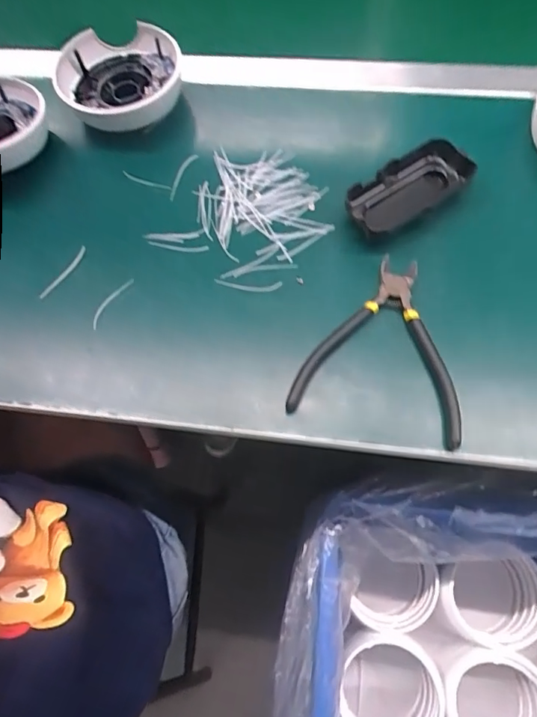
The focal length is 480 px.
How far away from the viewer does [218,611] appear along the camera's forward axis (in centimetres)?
97.7

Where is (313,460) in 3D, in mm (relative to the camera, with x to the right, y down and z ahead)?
(93, 212, 994)

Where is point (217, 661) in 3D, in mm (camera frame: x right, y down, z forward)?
(-97, 574, 906)

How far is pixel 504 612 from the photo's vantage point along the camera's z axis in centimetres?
59.4

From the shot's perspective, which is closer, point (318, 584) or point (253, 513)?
point (318, 584)

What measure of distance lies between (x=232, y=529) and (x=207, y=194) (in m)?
0.770

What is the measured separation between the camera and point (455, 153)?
39.5cm

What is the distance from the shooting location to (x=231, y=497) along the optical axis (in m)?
1.012

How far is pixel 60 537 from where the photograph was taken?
36.4cm

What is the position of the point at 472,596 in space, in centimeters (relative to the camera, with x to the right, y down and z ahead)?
(25.3, 29.5, 59.4)

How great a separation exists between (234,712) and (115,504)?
67.4 centimetres

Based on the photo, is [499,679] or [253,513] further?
[253,513]

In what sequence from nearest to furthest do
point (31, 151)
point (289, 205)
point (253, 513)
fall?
point (289, 205) → point (31, 151) → point (253, 513)

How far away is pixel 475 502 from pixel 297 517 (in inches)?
22.98

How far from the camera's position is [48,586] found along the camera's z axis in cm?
34.6

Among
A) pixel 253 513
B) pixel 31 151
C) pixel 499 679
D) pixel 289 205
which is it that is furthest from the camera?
pixel 253 513

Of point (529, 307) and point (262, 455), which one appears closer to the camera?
point (529, 307)

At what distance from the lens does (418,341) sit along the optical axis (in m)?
0.359

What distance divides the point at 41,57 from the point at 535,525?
71.9cm

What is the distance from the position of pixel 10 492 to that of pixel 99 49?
435 millimetres

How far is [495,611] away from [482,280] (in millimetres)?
431

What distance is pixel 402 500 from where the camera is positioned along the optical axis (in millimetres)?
477

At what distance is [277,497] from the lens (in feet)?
3.299
